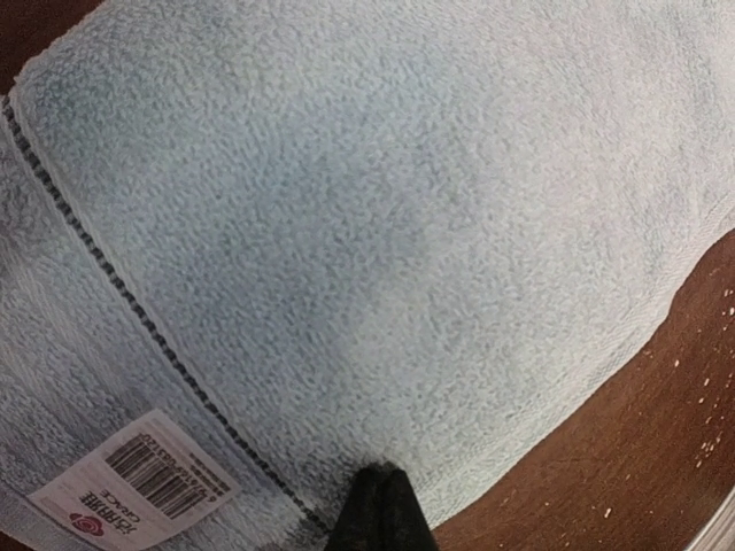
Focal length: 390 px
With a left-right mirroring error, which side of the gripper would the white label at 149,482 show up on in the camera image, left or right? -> right
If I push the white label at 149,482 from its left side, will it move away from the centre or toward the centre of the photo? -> toward the centre
